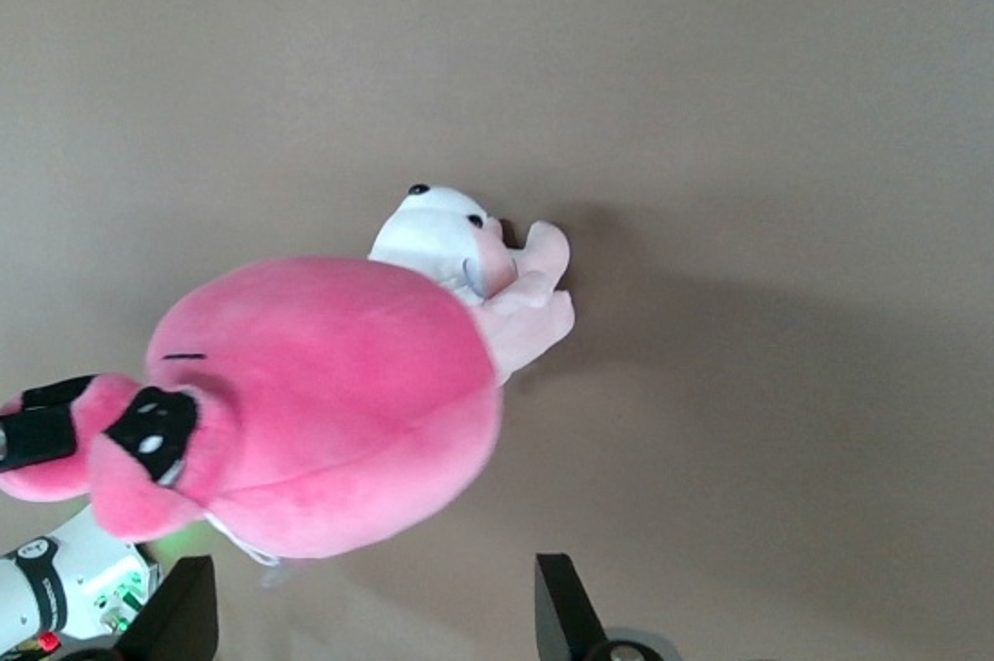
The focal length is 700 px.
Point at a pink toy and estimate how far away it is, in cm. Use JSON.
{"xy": [317, 407], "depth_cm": 25.4}
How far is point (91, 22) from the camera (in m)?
0.82
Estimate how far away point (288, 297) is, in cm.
27.7
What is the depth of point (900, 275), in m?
0.43
